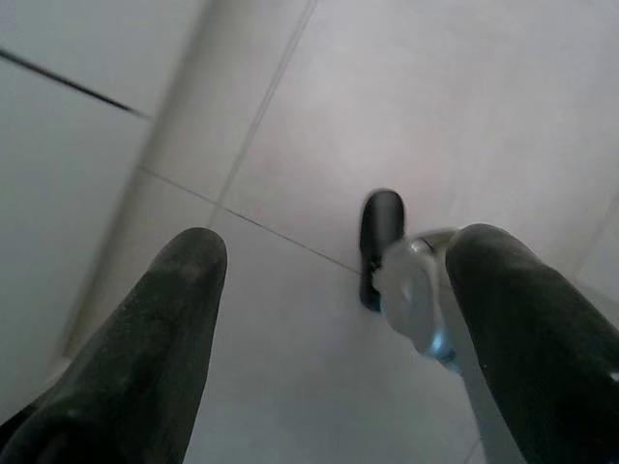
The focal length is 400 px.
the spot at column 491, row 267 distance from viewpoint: 8.4 cm
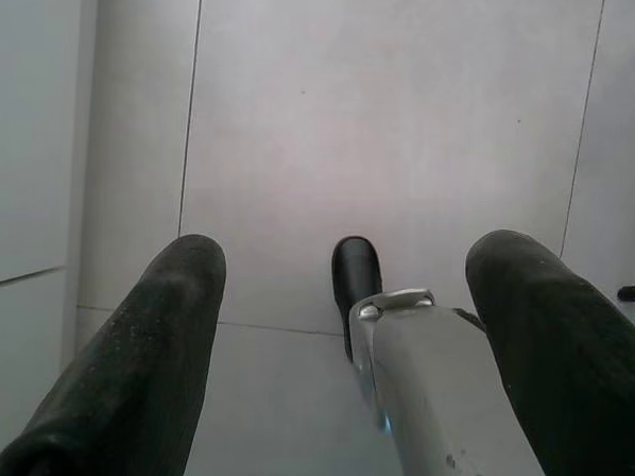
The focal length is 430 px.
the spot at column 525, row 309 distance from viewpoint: 7.8 cm
